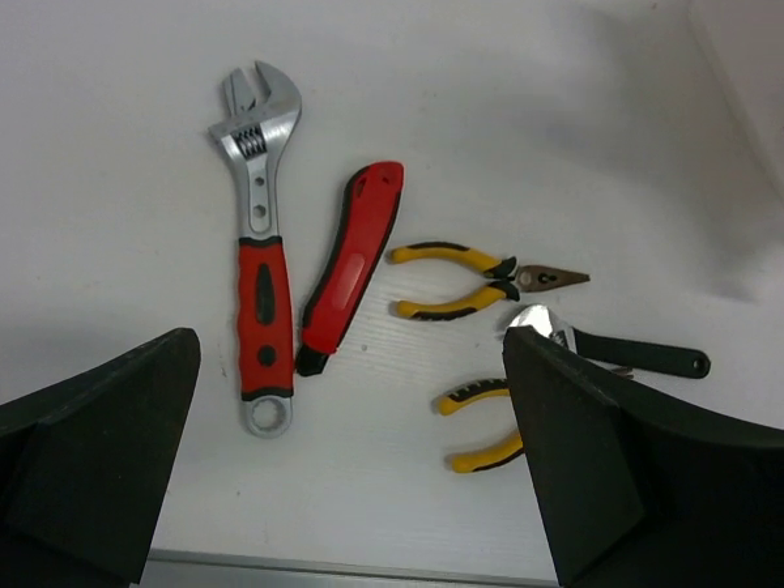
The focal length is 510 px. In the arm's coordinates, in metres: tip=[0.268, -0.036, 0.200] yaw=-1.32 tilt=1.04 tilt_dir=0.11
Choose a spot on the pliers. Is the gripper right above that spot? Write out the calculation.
Pliers: at (510, 277)
Going straight down, the gripper lands at: (294, 346)
Gap right in the image ≈ 0.158 m
Gap up in the image ≈ 0.050 m
Image right, in the arm's axes = (cos(yaw), sin(yaw)) = (cos(-1.32), sin(-1.32)) = (0.248, -0.969)
Image up, in the arm's axes = (-sin(yaw), cos(yaw)) = (0.969, 0.248)
Move = gap right * image right + gap up * image up = 0.158 * (0.248, -0.969) + 0.050 * (0.969, 0.248) = (0.088, -0.141) m
Target = tip + move = (0.268, -0.036) + (0.088, -0.141) = (0.356, -0.177) m
Distance to move = sqrt(0.088^2 + (-0.141)^2) = 0.166 m
Lined up (within 0.02 m)? 0.166 >= 0.02, so no
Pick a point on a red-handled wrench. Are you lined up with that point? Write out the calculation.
Red-handled wrench: at (254, 136)
Going straight down, the gripper lands at: (294, 346)
Gap right in the image ≈ -0.030 m
Gap up in the image ≈ 0.141 m
Image right, in the arm's axes = (cos(yaw), sin(yaw)) = (cos(-1.32), sin(-1.32)) = (0.248, -0.969)
Image up, in the arm's axes = (-sin(yaw), cos(yaw)) = (0.969, 0.248)
Move = gap right * image right + gap up * image up = -0.030 * (0.248, -0.969) + 0.141 * (0.969, 0.248) = (0.129, 0.064) m
Target = tip + move = (0.268, -0.036) + (0.129, 0.064) = (0.397, 0.028) m
Distance to move = sqrt(0.129^2 + 0.064^2) = 0.144 m
Lined up (within 0.02 m)? 0.144 >= 0.02, so no
